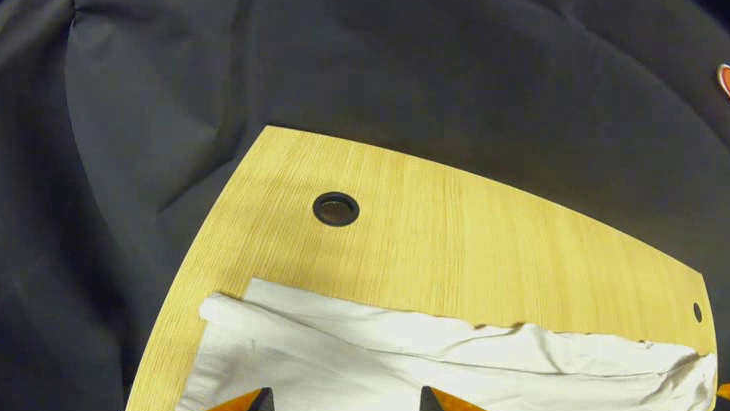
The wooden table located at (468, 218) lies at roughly 45.6 cm from the camera.
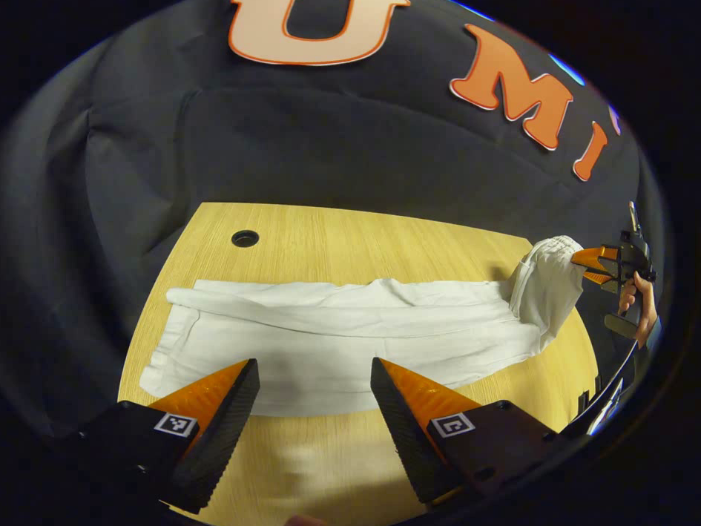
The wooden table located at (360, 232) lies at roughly 57.7 cm from the camera.
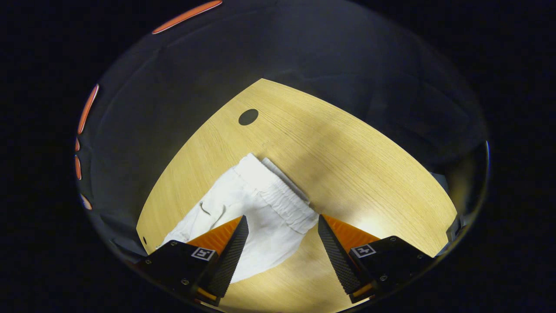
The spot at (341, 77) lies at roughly 40.5 cm from the camera.
